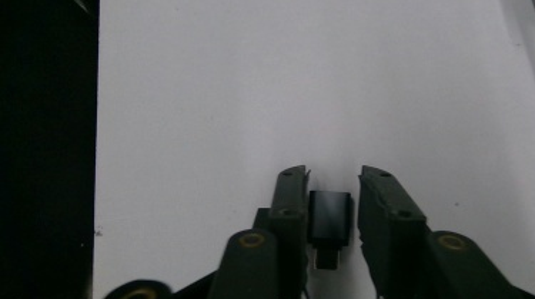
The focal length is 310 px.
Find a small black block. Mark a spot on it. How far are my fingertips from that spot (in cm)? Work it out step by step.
Where the fingertips would meet: at (326, 185), depth ≈ 11.2 cm
Small black block: at (328, 218), depth ≈ 10.3 cm
Ahead = object depth − fingertip depth = 10.3 − 11.2 = -0.9 cm
Right of the fingertips ≈ 0.0 cm
Down from the fingertips ≈ 1.0 cm
Straight-line distance = √(ahead² + right² + down²) = √((-0.9)² + 0.0² + 1.0²) = 1.3 cm
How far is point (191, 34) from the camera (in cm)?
13.0
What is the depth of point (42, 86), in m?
0.169
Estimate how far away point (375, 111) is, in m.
0.121
